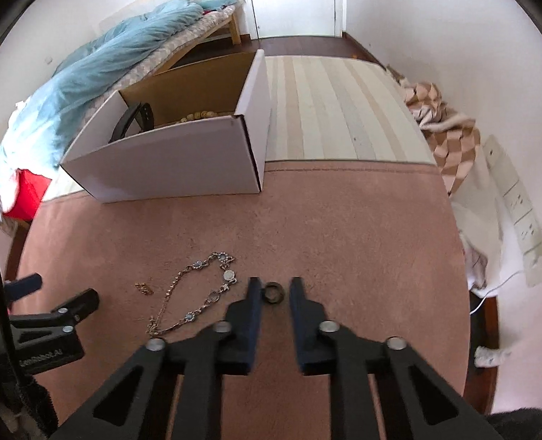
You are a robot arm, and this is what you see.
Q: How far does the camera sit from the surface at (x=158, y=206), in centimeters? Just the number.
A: 17.2
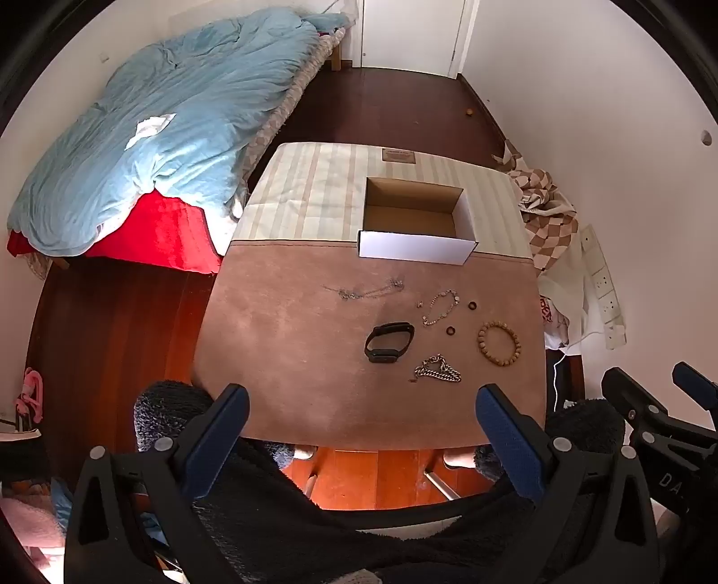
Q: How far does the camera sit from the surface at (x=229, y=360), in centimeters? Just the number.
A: 37.0
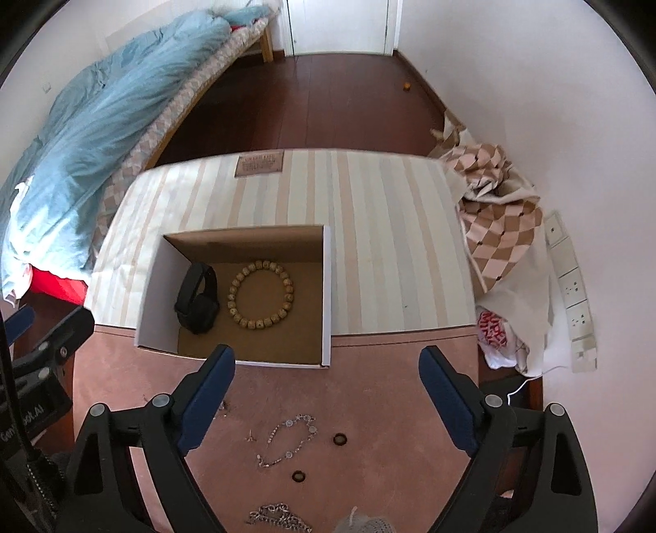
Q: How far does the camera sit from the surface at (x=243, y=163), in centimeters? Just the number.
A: 35.1
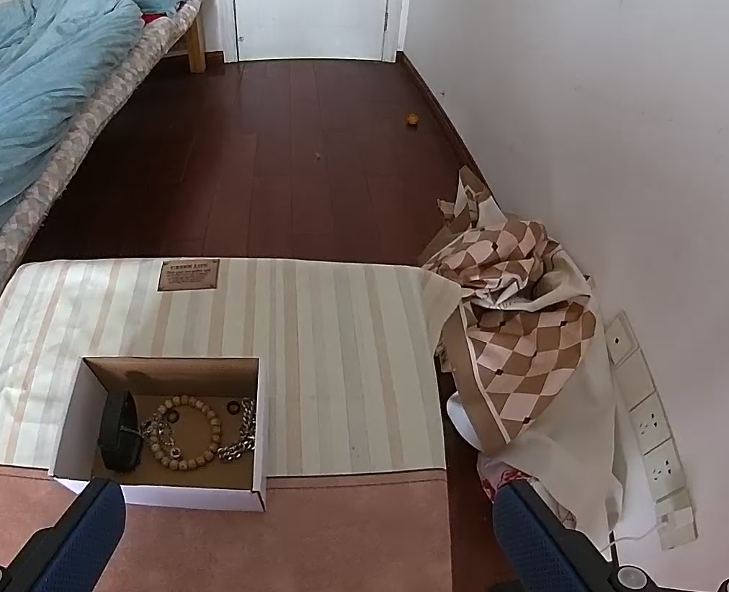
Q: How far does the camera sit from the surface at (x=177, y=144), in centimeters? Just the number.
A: 154.7
